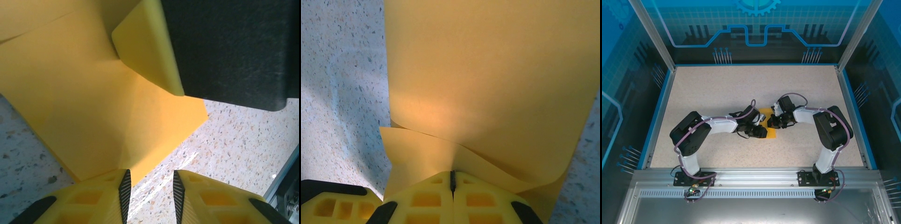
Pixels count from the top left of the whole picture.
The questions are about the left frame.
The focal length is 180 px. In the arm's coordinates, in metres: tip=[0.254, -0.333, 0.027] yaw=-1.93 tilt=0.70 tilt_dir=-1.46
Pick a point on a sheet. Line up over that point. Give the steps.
Sheet: pixel (94, 102)
Spot straight below the gripper: (135, 166)
Offset right in the image: about -0.022 m
Offset up in the image: about 0.039 m
Image right, in the arm's axes = (cos(yaw), sin(yaw)) = (cos(-1.93), sin(-1.93)) = (-0.352, -0.936)
Image up, in the arm's axes = (-sin(yaw), cos(yaw)) = (0.936, -0.352)
Move = offset right * image right + offset up * image up = -0.022 * (-0.352, -0.936) + 0.039 * (0.936, -0.352) = (0.044, 0.007) m
New position = tip + move = (0.254, -0.333) + (0.044, 0.007) = (0.298, -0.326) m
Length of the move = sqrt(0.044^2 + 0.007^2) = 0.045 m
Lined up before the move (within 0.02 m)? 0.045 >= 0.02, so no
